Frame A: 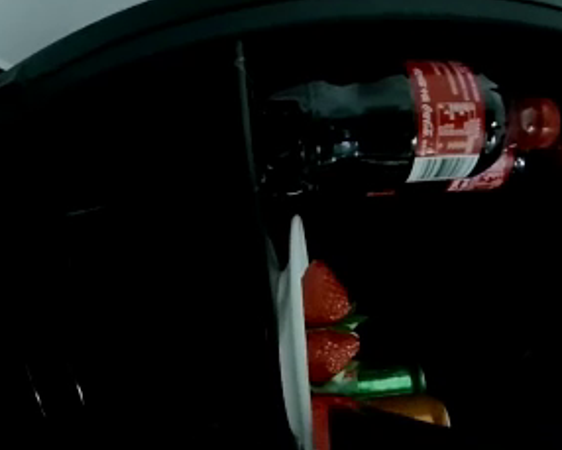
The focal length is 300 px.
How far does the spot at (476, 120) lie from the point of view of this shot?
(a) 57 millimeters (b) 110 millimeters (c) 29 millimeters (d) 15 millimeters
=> b
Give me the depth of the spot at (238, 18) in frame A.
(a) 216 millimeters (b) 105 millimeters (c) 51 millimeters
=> b
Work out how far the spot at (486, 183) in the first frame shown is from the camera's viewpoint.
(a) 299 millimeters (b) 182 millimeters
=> b
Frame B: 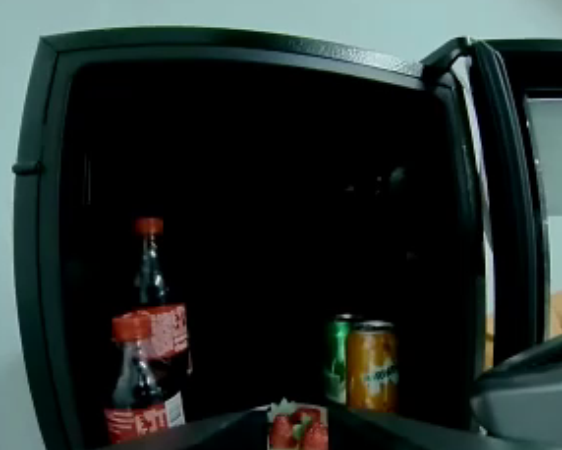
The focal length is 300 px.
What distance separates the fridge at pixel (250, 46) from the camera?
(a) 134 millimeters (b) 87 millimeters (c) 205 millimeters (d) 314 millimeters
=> c
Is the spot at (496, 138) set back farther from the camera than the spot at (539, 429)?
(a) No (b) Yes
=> b
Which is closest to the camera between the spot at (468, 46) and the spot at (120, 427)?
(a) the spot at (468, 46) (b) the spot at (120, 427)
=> b
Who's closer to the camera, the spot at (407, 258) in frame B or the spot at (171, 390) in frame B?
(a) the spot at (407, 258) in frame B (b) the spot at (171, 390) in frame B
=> b
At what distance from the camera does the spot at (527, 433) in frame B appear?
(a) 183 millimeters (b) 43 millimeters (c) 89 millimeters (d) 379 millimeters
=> c
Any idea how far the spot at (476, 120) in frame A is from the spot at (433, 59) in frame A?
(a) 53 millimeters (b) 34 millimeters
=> b
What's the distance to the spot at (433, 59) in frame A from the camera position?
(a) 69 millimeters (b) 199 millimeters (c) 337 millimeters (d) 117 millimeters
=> d
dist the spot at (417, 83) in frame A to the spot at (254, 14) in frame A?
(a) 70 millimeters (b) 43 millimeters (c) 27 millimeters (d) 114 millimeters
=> a
